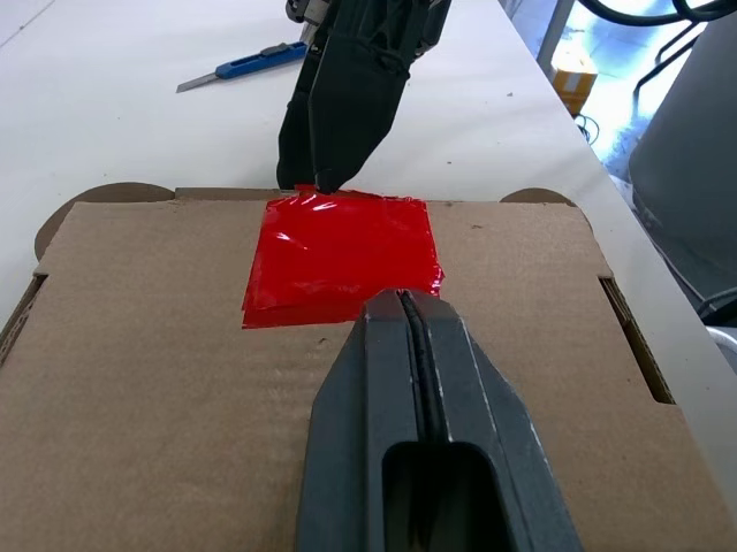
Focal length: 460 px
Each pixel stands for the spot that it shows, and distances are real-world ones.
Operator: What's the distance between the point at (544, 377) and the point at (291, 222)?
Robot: ~2.9 in
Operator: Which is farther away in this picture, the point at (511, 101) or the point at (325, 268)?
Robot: Farther: the point at (511, 101)
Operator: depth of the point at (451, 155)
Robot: It's about 9.8 in away.
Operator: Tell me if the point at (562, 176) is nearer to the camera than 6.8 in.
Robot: No.
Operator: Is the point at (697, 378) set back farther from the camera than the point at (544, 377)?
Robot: Yes.
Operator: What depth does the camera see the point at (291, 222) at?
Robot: Maybe 4.8 in.
